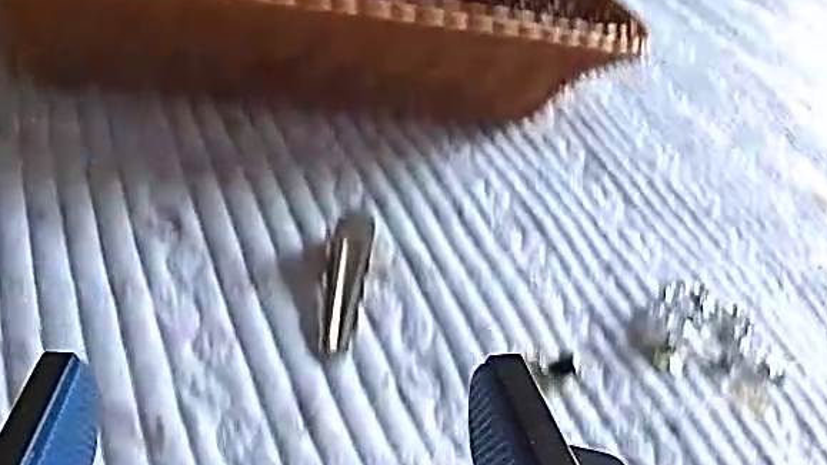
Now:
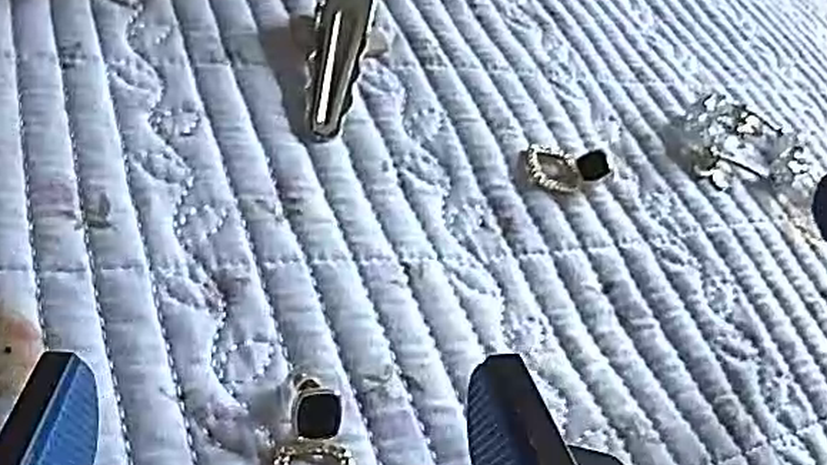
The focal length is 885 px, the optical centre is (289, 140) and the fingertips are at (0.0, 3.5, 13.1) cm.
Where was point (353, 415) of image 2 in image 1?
out of view
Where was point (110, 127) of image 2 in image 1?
[159, 355]
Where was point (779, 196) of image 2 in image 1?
[730, 373]
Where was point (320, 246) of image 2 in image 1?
[335, 455]
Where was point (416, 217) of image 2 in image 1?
[412, 423]
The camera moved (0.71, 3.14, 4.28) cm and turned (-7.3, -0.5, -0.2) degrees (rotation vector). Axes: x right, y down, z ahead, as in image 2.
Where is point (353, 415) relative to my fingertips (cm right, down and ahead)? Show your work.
Same point in image 1: out of view, so can't triangulate
Depth by eye ≈ 15.9 cm
Right of the camera ≈ 1.2 cm
Down from the camera ≈ 5.1 cm
Offset = (right, down, depth) - fingertips = (1.2, 5.1, 15.9) - (0.0, 3.5, 13.1) = (1.2, 1.6, 2.8) cm
Would closing now pinch that exact spot? no
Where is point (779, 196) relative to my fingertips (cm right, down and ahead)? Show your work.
Same point in image 1: (730, 373)
Lens distortion: too large to triangulate
Depth by eye ≈ 25.4 cm
Right of the camera ≈ 15.8 cm
Down from the camera ≈ 1.8 cm
Offset = (right, down, depth) - fingertips = (15.8, 1.8, 25.4) - (0.0, 3.5, 13.1) = (15.8, -1.7, 12.3) cm
Would closing now pinch that exact spot? no
